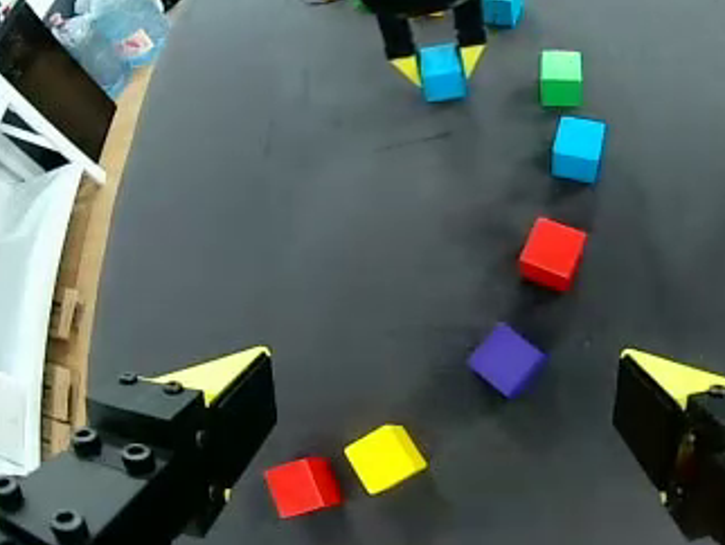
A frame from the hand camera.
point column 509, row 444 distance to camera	10 inches.
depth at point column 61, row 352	56 inches.
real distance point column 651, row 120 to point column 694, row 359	7 inches.
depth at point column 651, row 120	11 inches.
